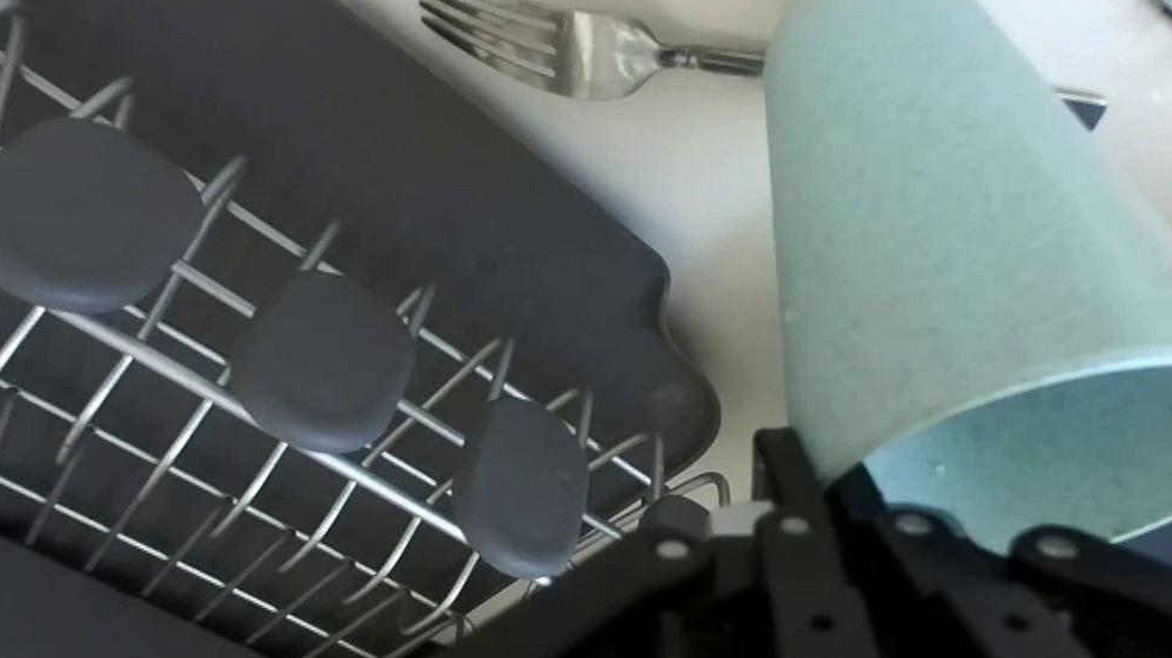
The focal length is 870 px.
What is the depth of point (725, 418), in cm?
36.8
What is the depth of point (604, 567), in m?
0.115
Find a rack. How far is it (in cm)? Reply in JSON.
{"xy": [453, 221], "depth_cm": 29.4}
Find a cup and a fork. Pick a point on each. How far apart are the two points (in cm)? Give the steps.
Cup: at (940, 215), depth ≈ 14.0 cm
Fork: at (603, 56), depth ≈ 25.8 cm
Offset across the image ≈ 9.3 cm
Depth offset = 25.8 − 14.0 = 11.8 cm
Distance = √(offset across the image² + depth offset²) = √(9.3² + 11.8²) = 15.0 cm
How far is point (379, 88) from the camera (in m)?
0.272
